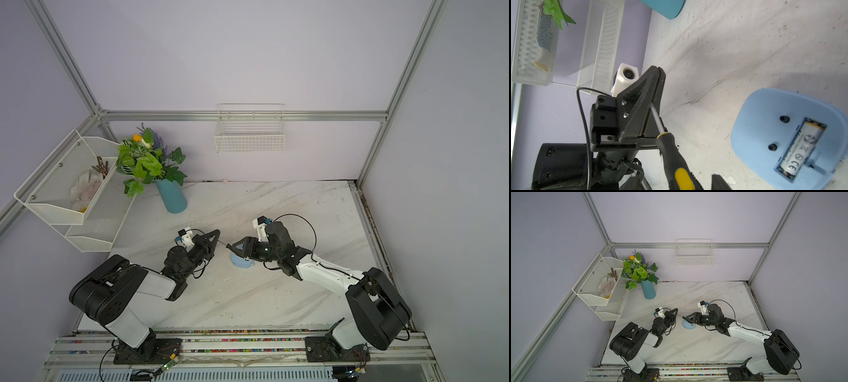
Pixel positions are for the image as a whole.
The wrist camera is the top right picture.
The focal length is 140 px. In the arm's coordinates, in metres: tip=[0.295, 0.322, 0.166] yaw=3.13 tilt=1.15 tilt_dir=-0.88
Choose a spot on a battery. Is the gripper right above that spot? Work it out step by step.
Battery: at (799, 148)
Spot straight below the gripper: (755, 172)
Error right in the picture ≈ 0.044 m
Error up in the picture ≈ 0.023 m
Picture right, in the arm's axes = (cos(yaw), sin(yaw)) = (cos(3.13), sin(3.13)) = (-1.000, 0.012)
Picture up, in the arm's axes = (-sin(yaw), cos(yaw)) = (-0.012, -1.000)
Move = error right · picture right + error up · picture up = 0.044 · (-1.000, 0.012) + 0.023 · (-0.012, -1.000) = (-0.044, -0.022) m
Goal = tip + move = (0.295, 0.322) + (-0.044, -0.022) = (0.251, 0.300) m
Length of the move = √((-0.044)² + (-0.022)²) = 0.049 m
Lined up (within 0.02 m)? 0.049 ≥ 0.02, so no
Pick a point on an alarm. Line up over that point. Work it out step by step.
Alarm: at (761, 138)
Spot straight below the gripper: (755, 172)
Error right in the picture ≈ 0.014 m
Error up in the picture ≈ 0.034 m
Picture right, in the arm's axes = (cos(yaw), sin(yaw)) = (cos(3.13), sin(3.13)) = (-1.000, 0.012)
Picture up, in the arm's axes = (-sin(yaw), cos(yaw)) = (-0.012, -1.000)
Move = error right · picture right + error up · picture up = 0.014 · (-1.000, 0.012) + 0.034 · (-0.012, -1.000) = (-0.014, -0.034) m
Goal = tip + move = (0.295, 0.322) + (-0.014, -0.034) = (0.281, 0.288) m
Length of the move = √((-0.014)² + (-0.034)²) = 0.037 m
Already lined up (within 0.02 m)? 0.037 ≥ 0.02, so no
